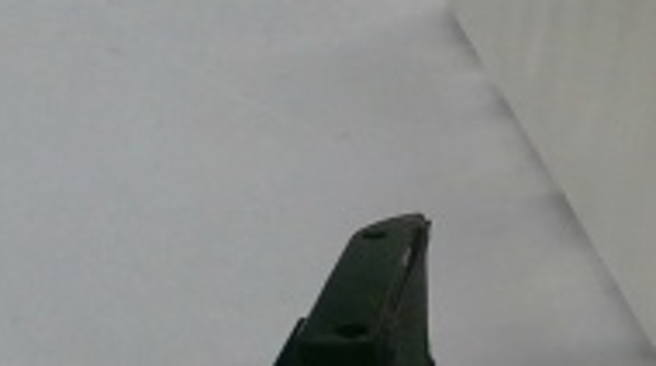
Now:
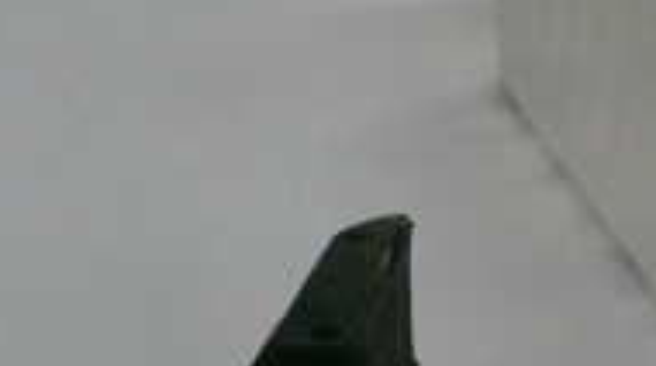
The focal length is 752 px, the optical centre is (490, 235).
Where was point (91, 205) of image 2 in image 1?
[121, 142]
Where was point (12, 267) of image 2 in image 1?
[38, 208]
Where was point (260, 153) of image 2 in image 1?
[300, 89]
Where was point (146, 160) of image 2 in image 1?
[178, 94]
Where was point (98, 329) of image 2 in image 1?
[132, 277]
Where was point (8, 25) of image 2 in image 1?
out of view
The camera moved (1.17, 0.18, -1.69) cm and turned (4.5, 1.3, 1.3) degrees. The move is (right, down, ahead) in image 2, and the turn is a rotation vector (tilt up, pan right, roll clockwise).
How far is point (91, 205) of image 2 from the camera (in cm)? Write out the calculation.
Match in image 1: (121, 142)
Lens distortion: small
With the camera's turn undone = (121, 142) rotated by (-4.5, -1.3, -1.3) degrees = (101, 209)
Disparity in x = 101 - 91 = 10 px
Pixels from centre = 101 - 490 = -389 px
Depth = (focal length × move right - pixels from centre × move ahead) / disparity = (752 × 1.17 - (-389) × (-1.69)) / 10 = (879.84 - 657.41) / 10 = 222.43 / 10 = 22.2 cm
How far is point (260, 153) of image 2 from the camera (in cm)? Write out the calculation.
Match in image 1: (300, 89)
Lens distortion: small
With the camera's turn undone = (300, 89) rotated by (-4.5, -1.3, -1.3) degrees = (282, 153)
Disparity in x = 282 - 260 = 22 px
Pixels from centre = 282 - 490 = -208 px
Depth = (focal length × move right - pixels from centre × move ahead) / disparity = (752 × 1.17 - (-208) × (-1.69)) / 22 = (879.84 - 351.52) / 22 = 528.32 / 22 = 24.0 cm
